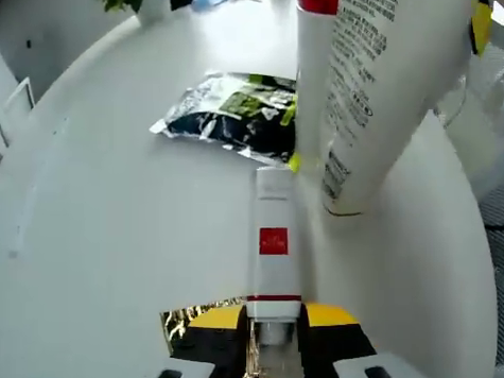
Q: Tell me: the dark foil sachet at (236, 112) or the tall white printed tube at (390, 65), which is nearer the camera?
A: That's the tall white printed tube.
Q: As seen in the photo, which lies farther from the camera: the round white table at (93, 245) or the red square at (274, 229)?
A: I'd go with the round white table.
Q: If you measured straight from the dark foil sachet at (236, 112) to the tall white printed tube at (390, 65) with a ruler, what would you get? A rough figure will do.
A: They're about 7 inches apart.
